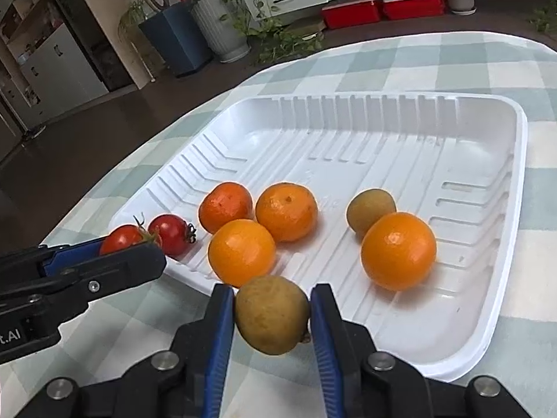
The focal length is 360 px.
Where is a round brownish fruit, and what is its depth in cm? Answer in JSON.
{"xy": [271, 314], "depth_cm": 11.0}
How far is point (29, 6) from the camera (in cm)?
274.4
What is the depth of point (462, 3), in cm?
150.3
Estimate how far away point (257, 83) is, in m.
0.46
